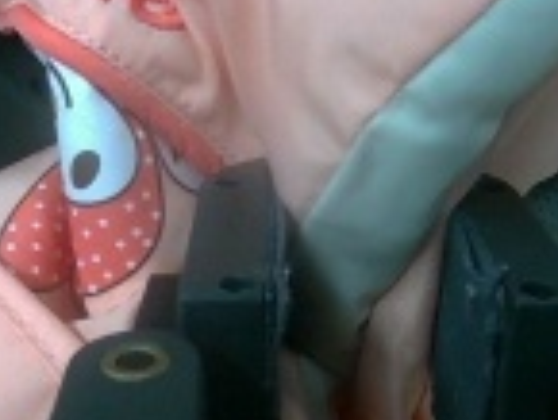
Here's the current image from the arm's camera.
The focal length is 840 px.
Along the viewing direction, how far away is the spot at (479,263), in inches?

Roughly 3.2 in.

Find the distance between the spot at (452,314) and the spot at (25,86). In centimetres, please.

Roughly 6.8 cm.

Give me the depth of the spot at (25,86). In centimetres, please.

Roughly 11.8 cm.

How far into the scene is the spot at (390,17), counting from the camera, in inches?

Roughly 3.0 in.

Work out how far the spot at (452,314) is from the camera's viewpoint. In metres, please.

Roughly 0.088 m.

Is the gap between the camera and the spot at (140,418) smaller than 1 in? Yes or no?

No.

